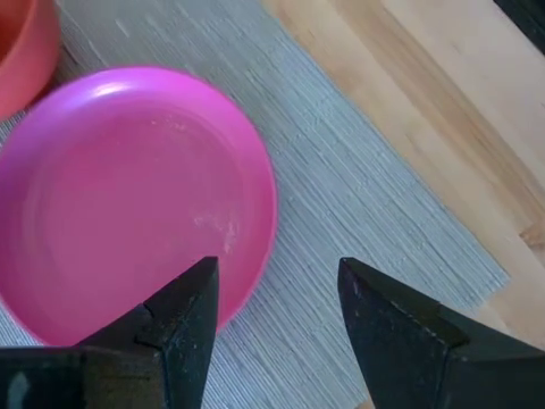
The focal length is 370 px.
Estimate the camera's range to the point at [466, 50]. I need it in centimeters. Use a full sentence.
In camera coordinates, the point at [466, 50] has a depth of 27.0 cm.
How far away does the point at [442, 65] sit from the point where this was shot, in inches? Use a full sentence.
In this image, the depth of the point at [442, 65] is roughly 10.5 in.
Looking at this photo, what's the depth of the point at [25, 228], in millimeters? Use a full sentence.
The camera sees the point at [25, 228] at a depth of 239 mm.
